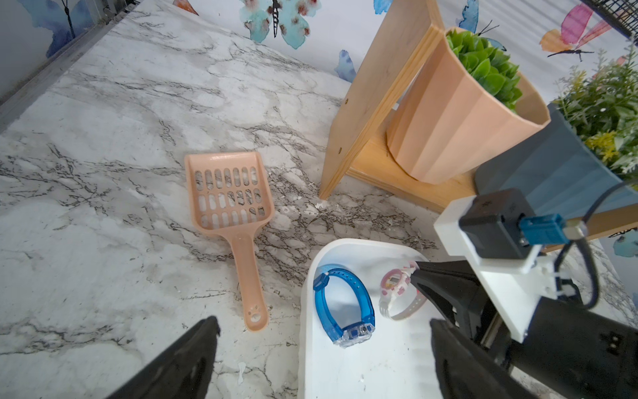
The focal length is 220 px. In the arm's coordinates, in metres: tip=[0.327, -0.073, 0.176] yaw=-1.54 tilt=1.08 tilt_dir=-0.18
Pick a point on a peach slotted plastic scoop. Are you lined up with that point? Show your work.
Peach slotted plastic scoop: at (228, 193)
Where the gripper would land if lowered vertically: (263, 345)
Gap right in the image ≈ -0.064 m
Gap up in the image ≈ 0.152 m
Image right, in the arm's axes = (cos(yaw), sin(yaw)) = (cos(-1.54), sin(-1.54)) = (0.031, -1.000)
Image up, in the arm's axes = (-sin(yaw), cos(yaw)) = (1.000, 0.031)
Move = gap right * image right + gap up * image up = -0.064 * (0.031, -1.000) + 0.152 * (1.000, 0.031) = (0.150, 0.069) m
Goal = tip + move = (0.327, -0.073) + (0.150, 0.069) = (0.477, -0.004) m
Length of the move = sqrt(0.150^2 + 0.069^2) = 0.165 m
Lined up (within 0.02 m)? 0.165 >= 0.02, so no
